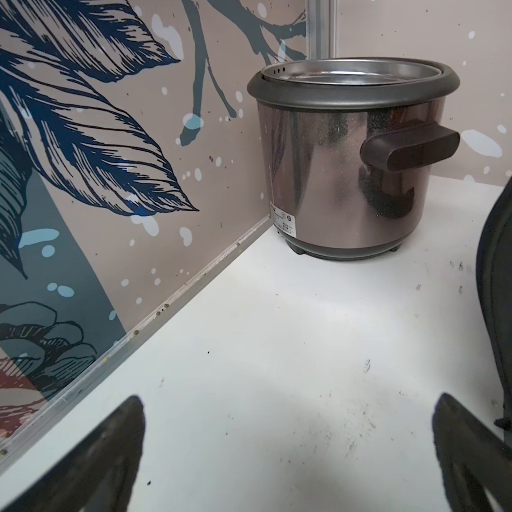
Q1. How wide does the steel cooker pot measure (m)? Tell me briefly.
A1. About 0.167 m.

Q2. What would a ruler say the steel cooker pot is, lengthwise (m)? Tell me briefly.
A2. 0.235 m end to end.

